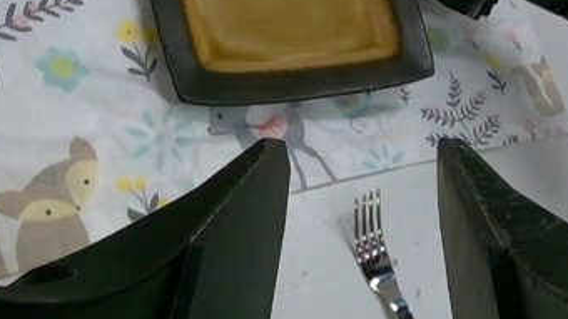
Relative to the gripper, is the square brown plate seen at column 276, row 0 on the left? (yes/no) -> yes
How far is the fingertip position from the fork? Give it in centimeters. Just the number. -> 30
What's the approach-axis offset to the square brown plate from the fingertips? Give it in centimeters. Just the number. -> 26
